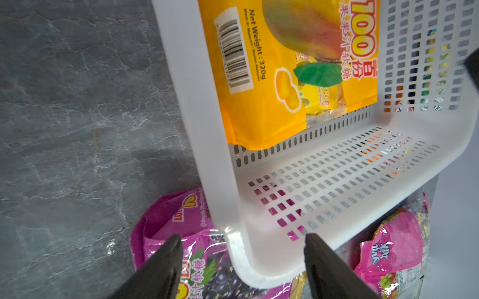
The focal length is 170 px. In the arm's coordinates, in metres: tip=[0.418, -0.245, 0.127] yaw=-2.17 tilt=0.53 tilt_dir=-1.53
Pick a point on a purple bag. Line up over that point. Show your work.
Purple bag: pixel (178, 214)
Spot straight below the gripper: (201, 180)
Error right in the image ~ -0.028 m
Error up in the image ~ -0.012 m
Image right, in the arm's axes = (cos(yaw), sin(yaw)) = (cos(-2.17), sin(-2.17)) = (-0.564, -0.826)
Image up, in the arm's axes = (-sin(yaw), cos(yaw)) = (0.826, -0.564)
Move = error right * image right + error up * image up = -0.028 * (-0.564, -0.826) + (-0.012) * (0.826, -0.564) = (0.006, 0.030) m
Target = tip + move = (0.418, -0.245) + (0.006, 0.030) = (0.424, -0.215) m
Length of the move = sqrt(0.006**2 + 0.030**2) = 0.031 m
Lined up before the move (within 0.02 m)? 0.031 >= 0.02, so no
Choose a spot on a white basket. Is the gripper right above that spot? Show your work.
White basket: pixel (341, 190)
Spot straight below the gripper: (201, 180)
Error right in the image ~ 0.128 m
Error up in the image ~ -0.005 m
Image right, in the arm's axes = (cos(yaw), sin(yaw)) = (cos(-2.17), sin(-2.17)) = (-0.564, -0.826)
Image up, in the arm's axes = (-sin(yaw), cos(yaw)) = (0.826, -0.564)
Move = error right * image right + error up * image up = 0.128 * (-0.564, -0.826) + (-0.005) * (0.826, -0.564) = (-0.076, -0.103) m
Target = tip + move = (0.418, -0.245) + (-0.076, -0.103) = (0.342, -0.348) m
Length of the move = sqrt((-0.076)**2 + (-0.103)**2) = 0.128 m
Lined up (within 0.02 m)? 0.128 >= 0.02, so no
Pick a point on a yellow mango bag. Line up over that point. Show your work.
Yellow mango bag: pixel (293, 52)
Spot straight below the gripper: (201, 180)
Error right in the image ~ 0.070 m
Error up in the image ~ 0.117 m
Image right, in the arm's axes = (cos(yaw), sin(yaw)) = (cos(-2.17), sin(-2.17)) = (-0.564, -0.826)
Image up, in the arm's axes = (-sin(yaw), cos(yaw)) = (0.826, -0.564)
Move = error right * image right + error up * image up = 0.070 * (-0.564, -0.826) + 0.117 * (0.826, -0.564) = (0.057, -0.124) m
Target = tip + move = (0.418, -0.245) + (0.057, -0.124) = (0.475, -0.369) m
Length of the move = sqrt(0.057**2 + (-0.124)**2) = 0.136 m
Lined up before the move (within 0.02 m)? 0.136 >= 0.02, so no
